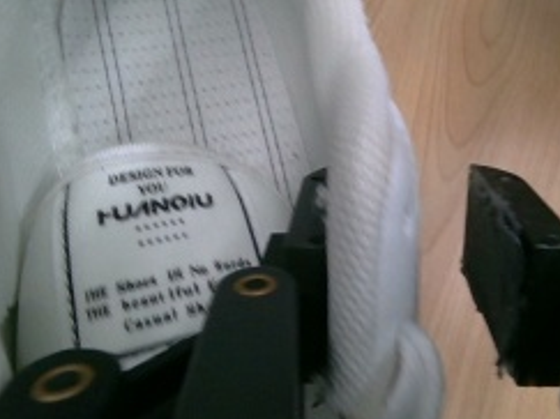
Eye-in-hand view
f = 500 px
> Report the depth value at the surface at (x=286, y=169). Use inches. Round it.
Around 6in.
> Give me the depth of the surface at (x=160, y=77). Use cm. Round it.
The depth is 16cm.
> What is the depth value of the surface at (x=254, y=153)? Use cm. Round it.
It's roughly 16cm from the lens.
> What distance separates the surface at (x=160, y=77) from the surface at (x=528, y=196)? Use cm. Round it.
Close to 12cm.
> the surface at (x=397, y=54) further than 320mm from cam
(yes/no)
No.
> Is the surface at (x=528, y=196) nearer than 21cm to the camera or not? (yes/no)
Yes.
